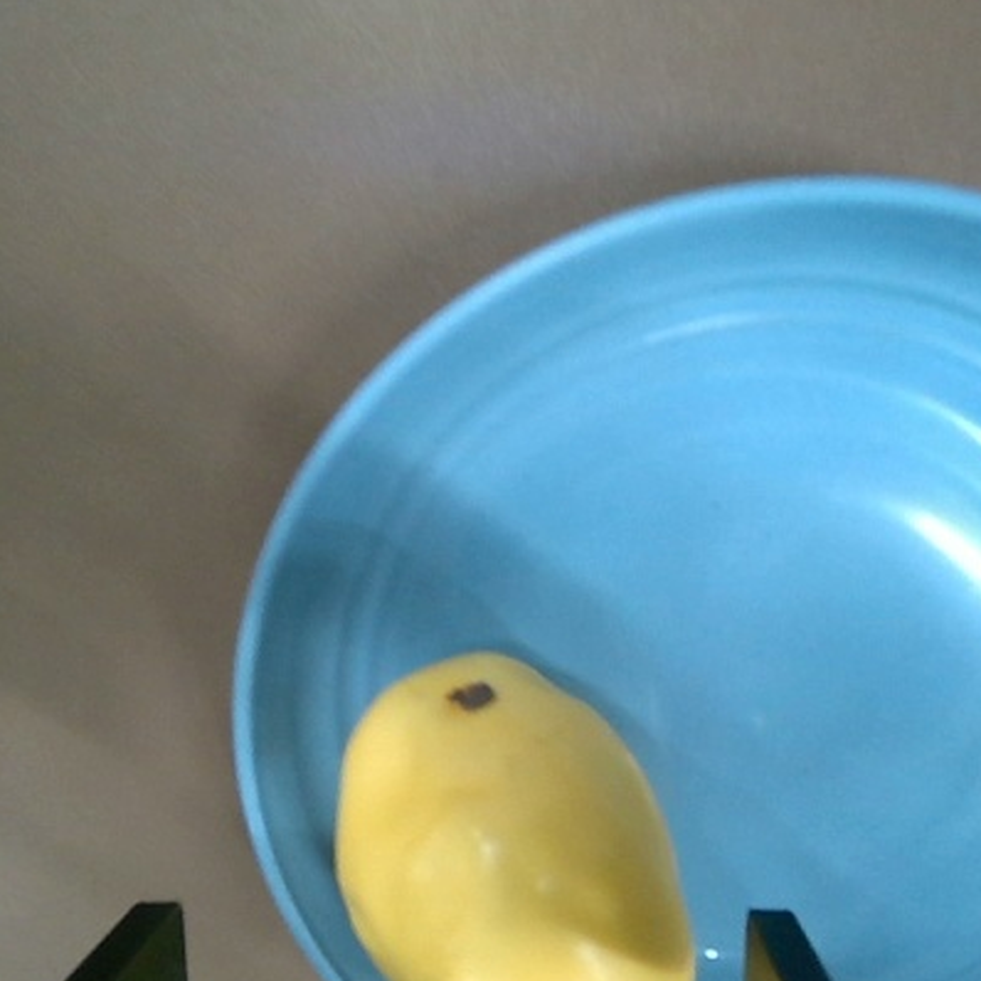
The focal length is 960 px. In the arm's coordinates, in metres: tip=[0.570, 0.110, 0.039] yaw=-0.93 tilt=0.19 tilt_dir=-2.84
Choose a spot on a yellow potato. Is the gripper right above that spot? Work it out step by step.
Yellow potato: pixel (518, 888)
Going straight down, the gripper lands at: (473, 930)
Error right in the picture ≈ 0.009 m
Error up in the picture ≈ 0.021 m
Picture right, in the arm's axes = (cos(yaw), sin(yaw)) = (cos(-0.93), sin(-0.93)) = (0.598, -0.802)
Picture up, in the arm's axes = (-sin(yaw), cos(yaw)) = (0.802, 0.598)
Move = error right * picture right + error up * picture up = 0.009 * (0.598, -0.802) + 0.021 * (0.802, 0.598) = (0.022, 0.005) m
Goal = tip + move = (0.570, 0.110) + (0.022, 0.005) = (0.592, 0.115) m
Length of the move = sqrt(0.022^2 + 0.005^2) = 0.023 m
Lined up (within 0.02 m)? 0.023 >= 0.02, so no
